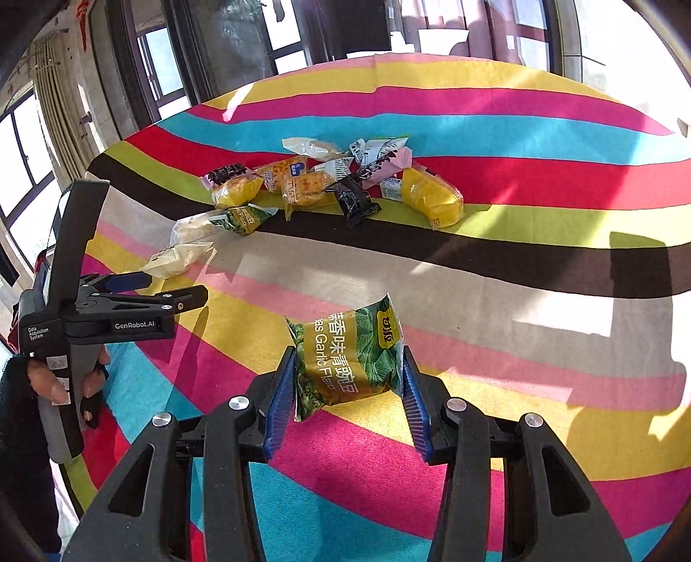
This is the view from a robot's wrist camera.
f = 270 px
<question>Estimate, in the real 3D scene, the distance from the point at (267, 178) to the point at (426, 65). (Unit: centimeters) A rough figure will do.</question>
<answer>~26 cm</answer>
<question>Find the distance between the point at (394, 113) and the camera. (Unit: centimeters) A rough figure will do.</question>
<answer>That's 28 cm.</answer>
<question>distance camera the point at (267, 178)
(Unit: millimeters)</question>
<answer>Approximately 301 mm.</answer>
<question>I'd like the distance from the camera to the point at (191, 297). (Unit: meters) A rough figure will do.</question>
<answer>Somewhere near 0.18 m.</answer>
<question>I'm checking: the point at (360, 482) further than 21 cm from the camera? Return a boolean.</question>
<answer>False</answer>
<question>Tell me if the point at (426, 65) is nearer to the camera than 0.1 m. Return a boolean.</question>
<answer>False</answer>
